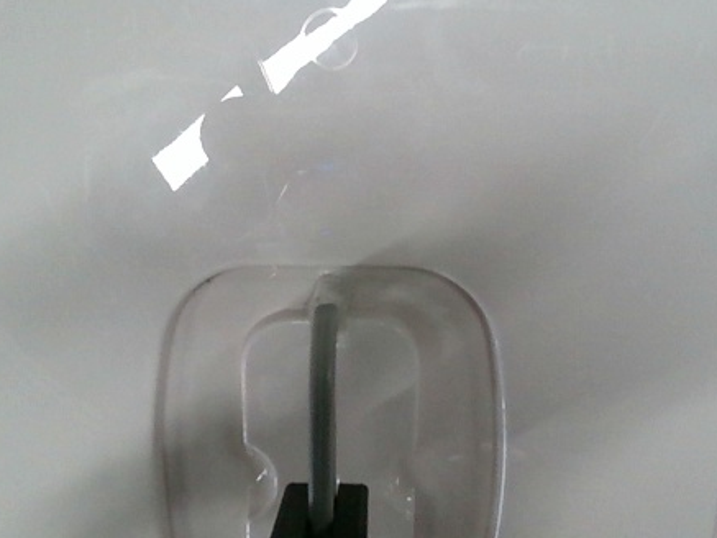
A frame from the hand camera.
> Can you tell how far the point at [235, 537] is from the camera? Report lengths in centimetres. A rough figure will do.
Its depth is about 19 cm.
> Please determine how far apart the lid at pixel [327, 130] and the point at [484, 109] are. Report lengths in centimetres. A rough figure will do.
About 4 cm apart.
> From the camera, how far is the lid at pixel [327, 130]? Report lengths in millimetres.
Close to 171 mm.
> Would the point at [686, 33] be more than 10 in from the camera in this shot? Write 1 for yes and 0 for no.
0
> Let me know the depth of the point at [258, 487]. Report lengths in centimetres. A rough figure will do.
I'd say 19 cm.
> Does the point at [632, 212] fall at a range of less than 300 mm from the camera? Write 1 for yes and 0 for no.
1
